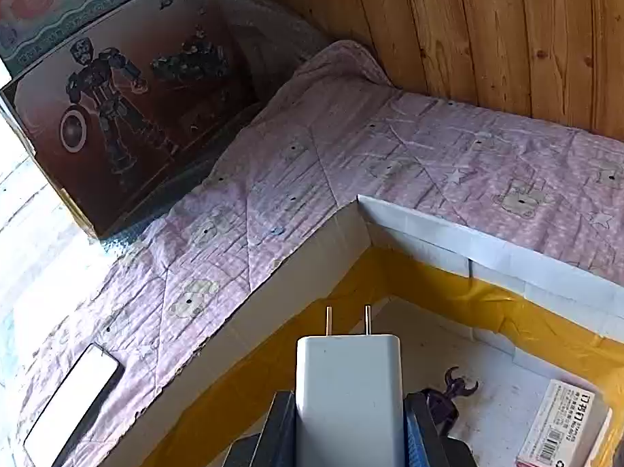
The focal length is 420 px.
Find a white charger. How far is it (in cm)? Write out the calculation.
Position in the image: (350, 422)
Edges: (295, 396), (402, 396)
Span in pixels = 402 - 295 = 107 px
Physical span ≈ 3.0 cm
Distance from the camera = focal length * physical span / span in pixels = 420 * 3.0 / 107 = 11.8 cm
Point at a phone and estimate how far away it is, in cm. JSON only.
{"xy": [94, 376], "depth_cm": 42.5}
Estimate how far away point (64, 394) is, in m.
0.420
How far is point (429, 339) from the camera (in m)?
0.346
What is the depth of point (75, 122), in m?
0.522
